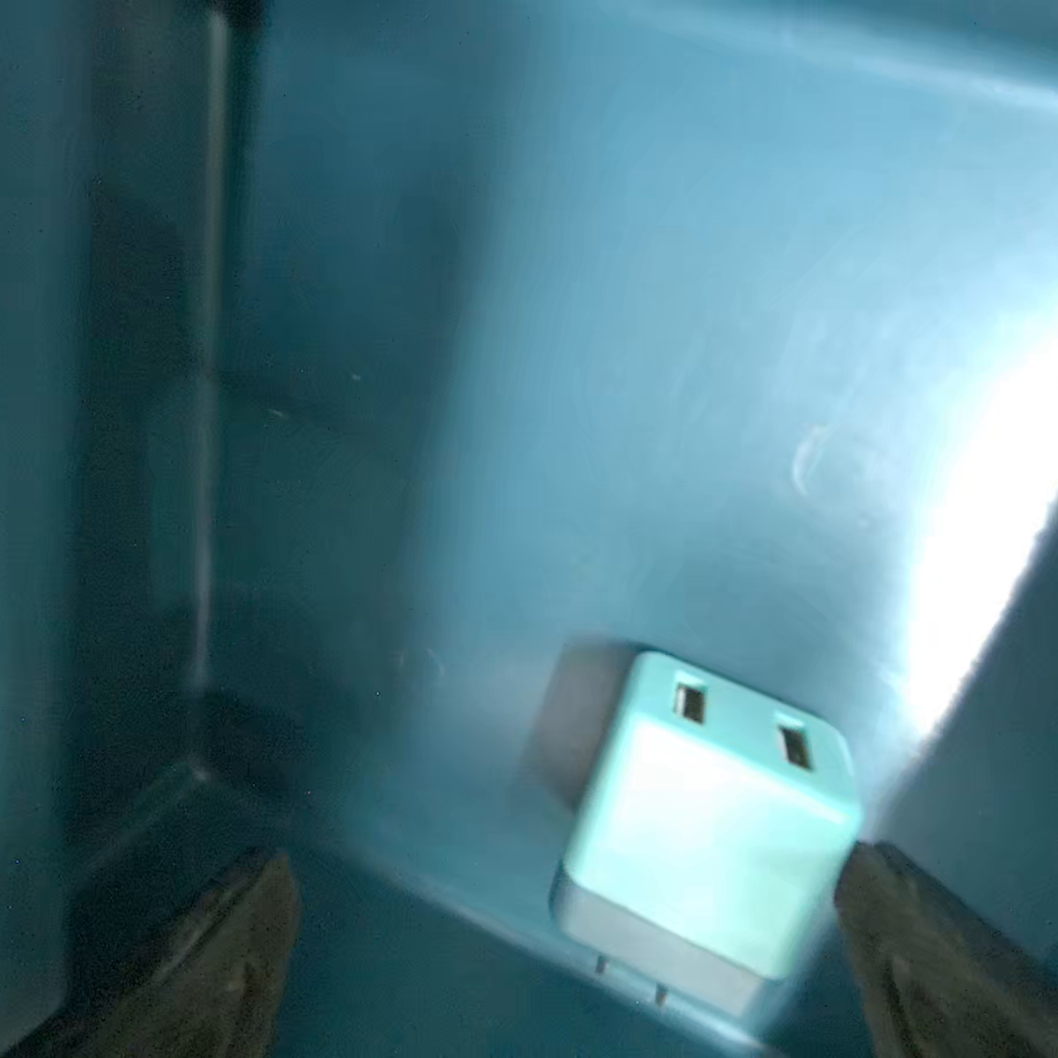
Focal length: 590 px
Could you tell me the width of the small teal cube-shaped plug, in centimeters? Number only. 4.0
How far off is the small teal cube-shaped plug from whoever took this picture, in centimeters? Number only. 9.1
